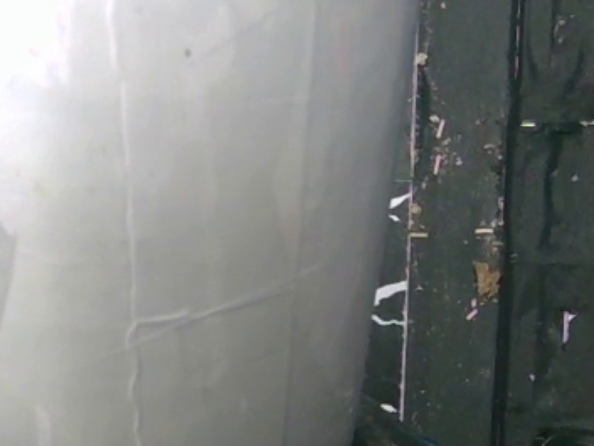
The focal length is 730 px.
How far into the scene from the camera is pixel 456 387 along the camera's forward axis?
0.962 ft

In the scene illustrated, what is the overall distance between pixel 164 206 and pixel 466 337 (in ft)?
0.808

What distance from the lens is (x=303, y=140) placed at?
70 mm

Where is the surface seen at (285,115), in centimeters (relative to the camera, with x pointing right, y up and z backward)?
(-0.1, 1.0, -6.7)

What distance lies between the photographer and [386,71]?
7.5cm

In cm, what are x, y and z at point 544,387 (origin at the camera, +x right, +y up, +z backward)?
(9.1, -6.2, -28.7)

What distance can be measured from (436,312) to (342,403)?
21.2 centimetres

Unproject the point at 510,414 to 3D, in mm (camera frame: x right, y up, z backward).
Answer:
(79, -73, -288)

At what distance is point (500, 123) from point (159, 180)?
0.833 feet

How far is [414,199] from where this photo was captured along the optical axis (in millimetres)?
300

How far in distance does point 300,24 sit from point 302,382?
0.038 m

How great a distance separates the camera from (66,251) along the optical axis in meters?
0.065

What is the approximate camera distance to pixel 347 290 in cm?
8.1

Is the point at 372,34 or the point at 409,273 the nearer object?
the point at 372,34

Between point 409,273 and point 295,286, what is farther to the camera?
point 409,273

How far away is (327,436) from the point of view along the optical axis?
0.294ft

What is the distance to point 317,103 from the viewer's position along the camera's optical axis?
69 mm

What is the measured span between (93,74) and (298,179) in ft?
0.070

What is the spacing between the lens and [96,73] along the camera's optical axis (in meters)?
0.060
